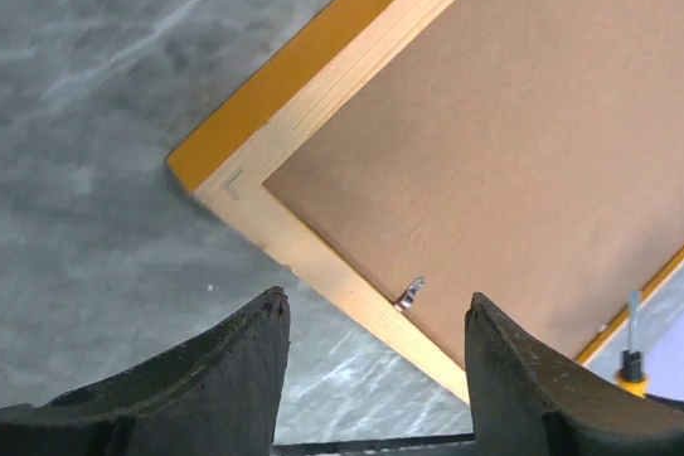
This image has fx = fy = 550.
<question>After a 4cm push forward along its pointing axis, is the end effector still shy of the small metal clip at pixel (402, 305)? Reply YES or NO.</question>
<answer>YES</answer>
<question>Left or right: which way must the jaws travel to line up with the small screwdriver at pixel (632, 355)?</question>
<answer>right</answer>
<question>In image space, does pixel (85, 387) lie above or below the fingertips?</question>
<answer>below</answer>
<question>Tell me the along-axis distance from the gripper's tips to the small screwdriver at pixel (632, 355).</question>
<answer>roughly 7.1cm</answer>
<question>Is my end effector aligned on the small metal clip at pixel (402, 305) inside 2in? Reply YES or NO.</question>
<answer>NO</answer>
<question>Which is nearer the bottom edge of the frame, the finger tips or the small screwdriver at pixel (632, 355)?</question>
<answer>the small screwdriver at pixel (632, 355)</answer>
